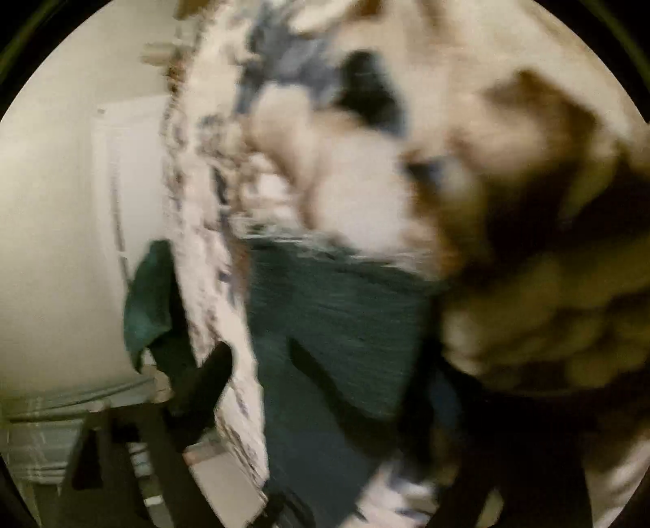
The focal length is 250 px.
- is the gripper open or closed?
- it looks open
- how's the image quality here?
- pretty blurry and soft
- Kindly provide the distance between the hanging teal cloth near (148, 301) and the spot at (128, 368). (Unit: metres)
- approx 0.791 m
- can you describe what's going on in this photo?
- a black gripper is reaching over a pale patterned fabric surface with a dark green cloth lying on it. there's a bunched-up pile of cream, brown and bluish material beyond the cloth, and another green piece hangs near the left side. a plain pale wall fills the left of the view.
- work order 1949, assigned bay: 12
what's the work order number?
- the work order number is 1949.
